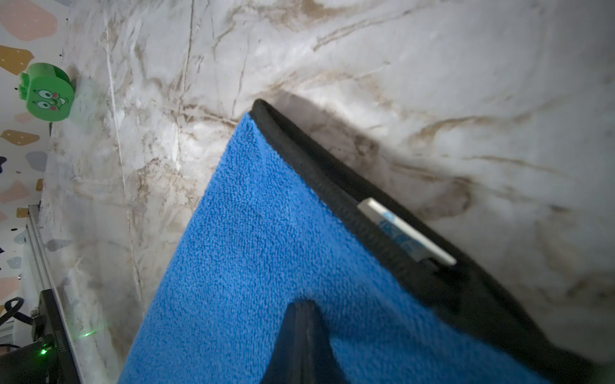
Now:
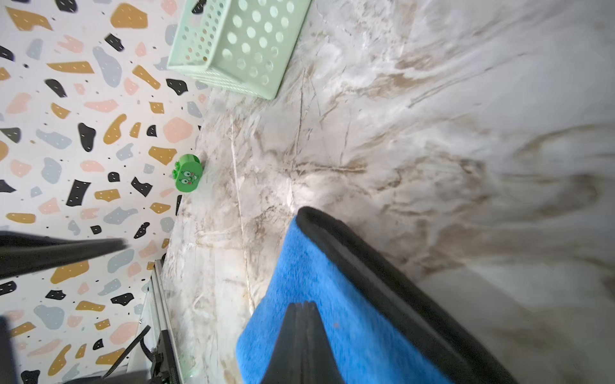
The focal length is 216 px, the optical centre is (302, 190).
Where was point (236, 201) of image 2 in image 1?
[116, 144]
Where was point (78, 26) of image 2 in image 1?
out of view
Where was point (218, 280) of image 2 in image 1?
[101, 240]
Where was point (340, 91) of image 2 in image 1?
[238, 4]
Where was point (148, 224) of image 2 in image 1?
[4, 159]
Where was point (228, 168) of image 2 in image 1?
[105, 95]
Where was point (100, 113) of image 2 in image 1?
out of view
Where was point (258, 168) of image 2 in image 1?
[140, 102]
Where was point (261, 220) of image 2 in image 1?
[145, 175]
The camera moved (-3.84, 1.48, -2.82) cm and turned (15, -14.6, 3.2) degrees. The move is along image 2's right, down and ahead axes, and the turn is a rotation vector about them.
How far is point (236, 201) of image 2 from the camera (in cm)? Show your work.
In image 1: (116, 144)
Lens distortion: small
Without the rotation = (116, 144) rotated by (-15, 14.6, -3.2) degrees = (197, 211)
Disparity in x = 197 − 236 = -39 px
Pixels from centre = 197 − 302 = -105 px
Depth = (focal length × move right − pixels from centre × move ahead) ÷ disparity = (216 × (-3.84) − (-105) × (-2.82)) ÷ (-39) = (-829.44 − 296.1) ÷ (-39) = -1125.54 ÷ (-39) = 28.9 cm
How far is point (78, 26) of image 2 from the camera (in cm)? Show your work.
In image 1: out of view, so can't triangulate
Estimated depth ≈ 38.2 cm
